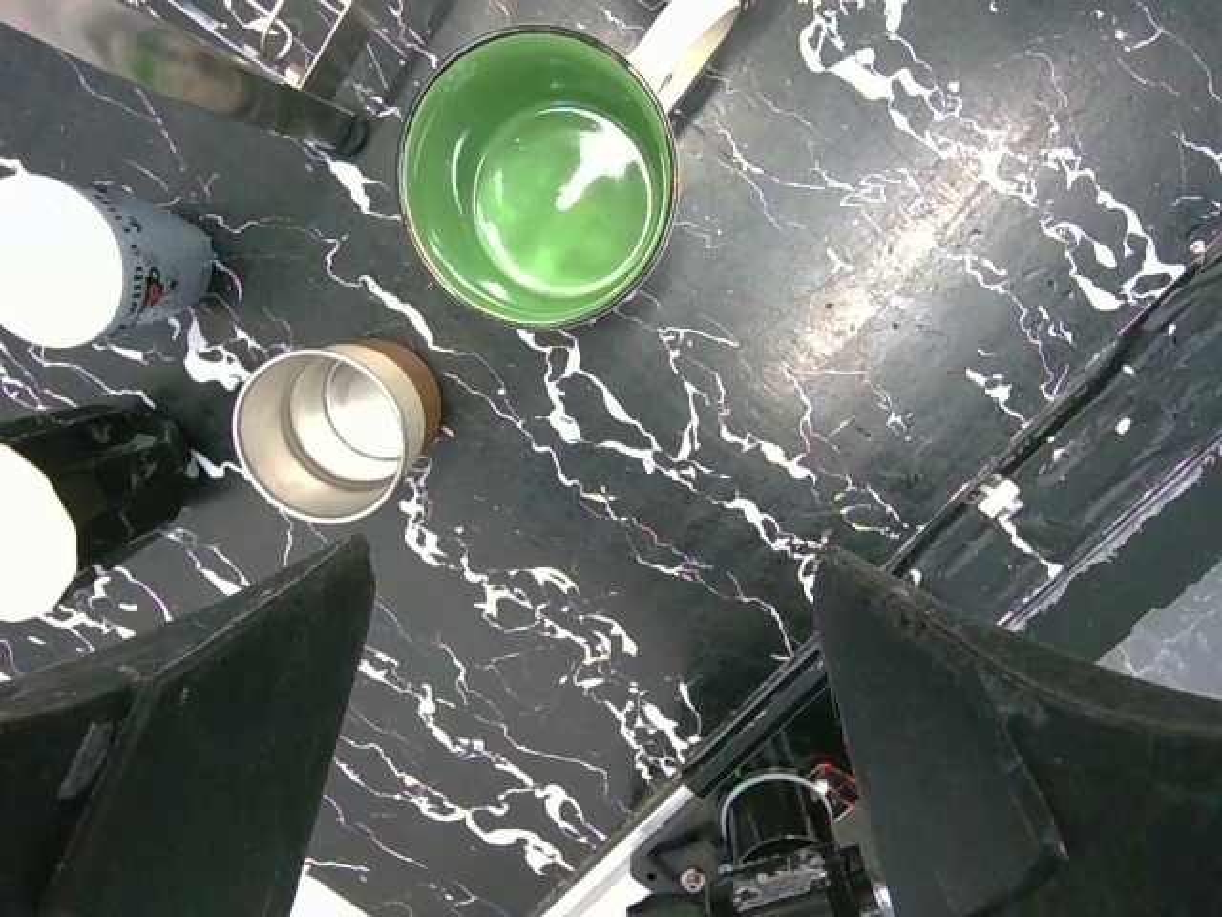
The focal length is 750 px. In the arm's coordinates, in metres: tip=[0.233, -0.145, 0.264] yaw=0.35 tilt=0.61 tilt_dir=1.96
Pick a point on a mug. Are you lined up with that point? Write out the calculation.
Mug: pixel (537, 153)
Going straight down, the gripper lands at: (611, 375)
Gap right in the image: about -0.035 m
Gap up in the image: about 0.108 m
Image right, in the arm's axes = (cos(yaw), sin(yaw)) = (cos(0.35), sin(0.35)) = (0.939, 0.343)
Image up, in the arm's axes = (-sin(yaw), cos(yaw)) = (-0.343, 0.939)
Move = gap right * image right + gap up * image up = -0.035 * (0.939, 0.343) + 0.108 * (-0.343, 0.939) = (-0.070, 0.089) m
Target = tip + move = (0.233, -0.145) + (-0.070, 0.089) = (0.163, -0.056) m
Distance to move = sqrt((-0.070)^2 + 0.089^2) = 0.113 m
Lined up (within 0.02 m)? 0.113 >= 0.02, so no
